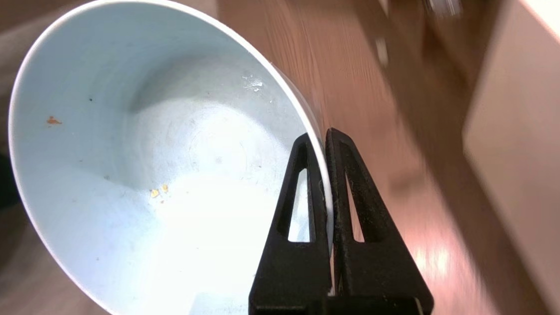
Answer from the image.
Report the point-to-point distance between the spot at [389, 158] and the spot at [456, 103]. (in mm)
189 mm
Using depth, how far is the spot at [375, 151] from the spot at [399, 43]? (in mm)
344 mm
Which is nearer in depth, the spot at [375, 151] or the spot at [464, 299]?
the spot at [464, 299]
